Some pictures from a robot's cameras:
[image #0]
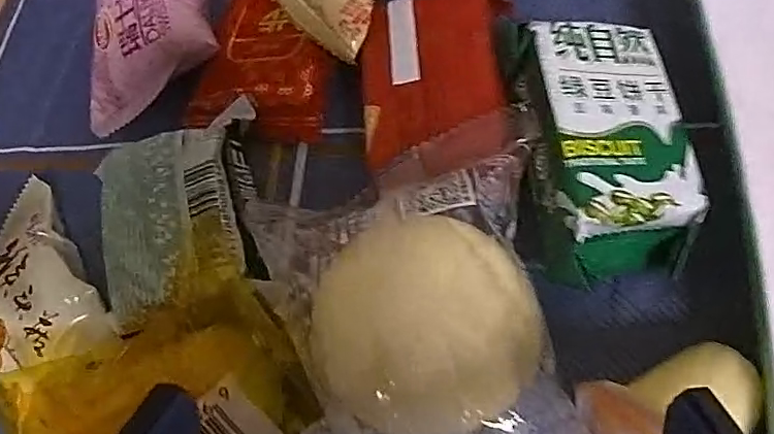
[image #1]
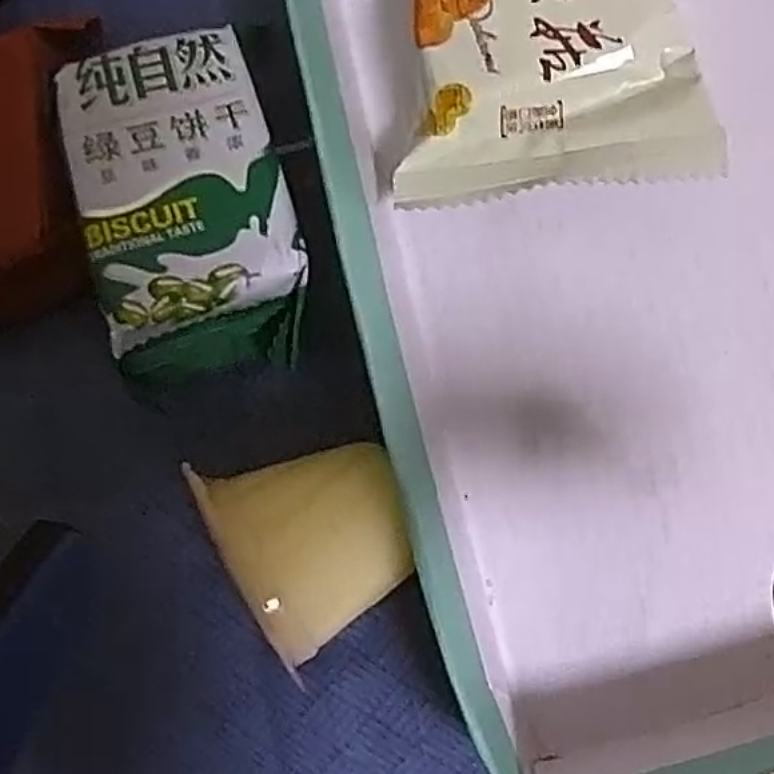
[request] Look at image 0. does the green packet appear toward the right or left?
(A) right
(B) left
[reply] A
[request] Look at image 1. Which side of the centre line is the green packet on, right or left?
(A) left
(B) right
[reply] A
